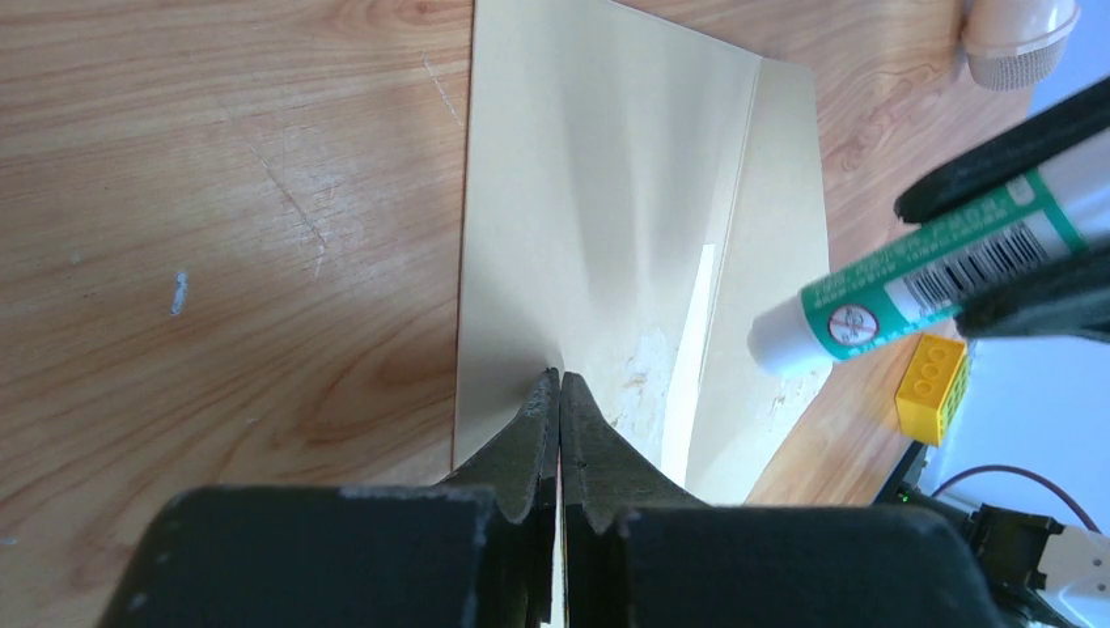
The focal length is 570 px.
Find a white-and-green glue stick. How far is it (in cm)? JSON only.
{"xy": [1038, 219], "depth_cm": 9.5}
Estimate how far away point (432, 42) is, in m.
0.105
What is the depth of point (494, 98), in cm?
11.7
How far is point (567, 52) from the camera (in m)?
0.127
